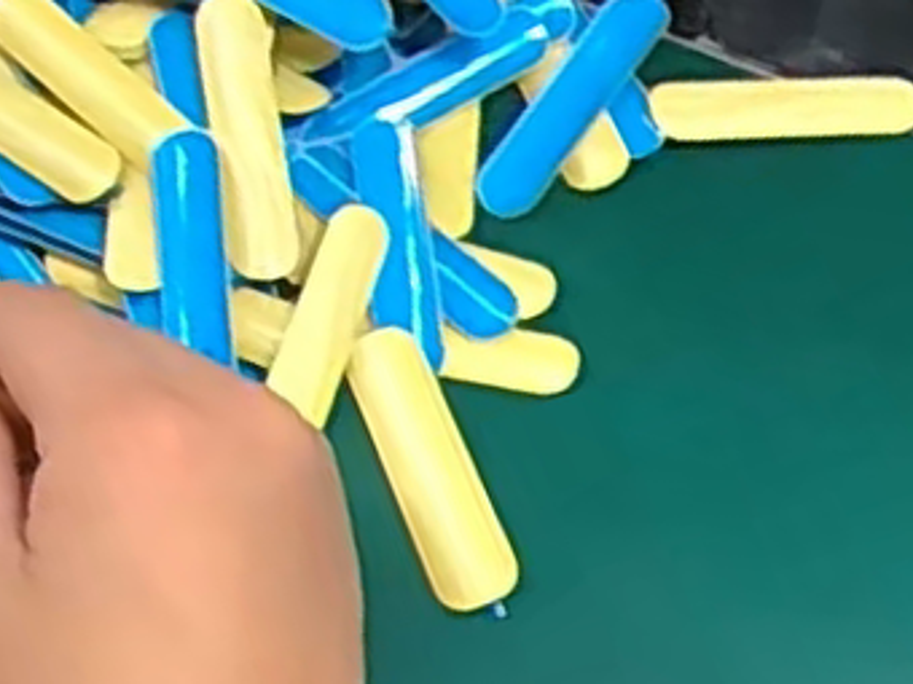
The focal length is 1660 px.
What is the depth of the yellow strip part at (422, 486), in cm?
33.9
